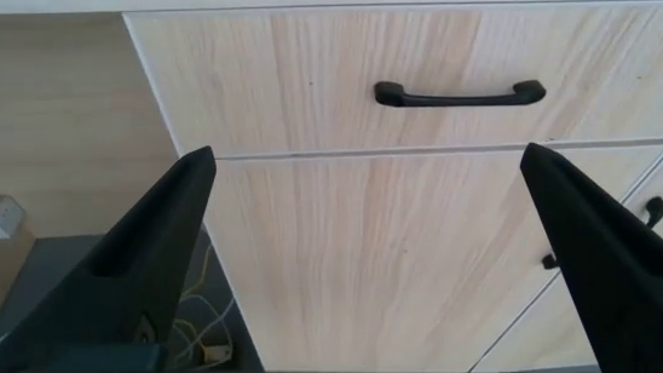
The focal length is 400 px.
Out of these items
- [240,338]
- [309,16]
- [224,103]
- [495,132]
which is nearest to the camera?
[309,16]

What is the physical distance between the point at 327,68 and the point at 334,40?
0.024 m

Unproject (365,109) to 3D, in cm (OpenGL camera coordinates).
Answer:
(3.0, 6.5, -33.1)

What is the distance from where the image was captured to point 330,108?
325 mm

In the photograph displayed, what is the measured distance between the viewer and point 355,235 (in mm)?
503

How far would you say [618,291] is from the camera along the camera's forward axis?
0.258 feet

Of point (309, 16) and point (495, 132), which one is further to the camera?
point (495, 132)

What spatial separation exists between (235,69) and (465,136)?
0.220m

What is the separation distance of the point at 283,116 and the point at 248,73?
0.168 feet

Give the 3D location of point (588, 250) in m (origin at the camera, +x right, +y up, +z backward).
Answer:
(0.059, -0.015, -0.089)

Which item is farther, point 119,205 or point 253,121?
point 119,205

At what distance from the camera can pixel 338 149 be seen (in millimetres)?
370

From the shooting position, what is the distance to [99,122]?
854 millimetres

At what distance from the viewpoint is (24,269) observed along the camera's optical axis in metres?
1.092

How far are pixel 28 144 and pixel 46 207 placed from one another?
24.7 cm

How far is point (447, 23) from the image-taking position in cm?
27.3

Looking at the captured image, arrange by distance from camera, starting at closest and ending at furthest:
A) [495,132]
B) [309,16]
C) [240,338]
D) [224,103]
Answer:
[309,16]
[224,103]
[495,132]
[240,338]

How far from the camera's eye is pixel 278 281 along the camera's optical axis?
56.8 centimetres

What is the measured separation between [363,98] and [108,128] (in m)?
0.750

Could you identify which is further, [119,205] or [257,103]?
[119,205]

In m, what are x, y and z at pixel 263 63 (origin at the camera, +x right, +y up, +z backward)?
(-0.048, 0.088, -0.282)

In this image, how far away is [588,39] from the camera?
11.76 inches

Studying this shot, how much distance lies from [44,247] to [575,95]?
1.305 metres
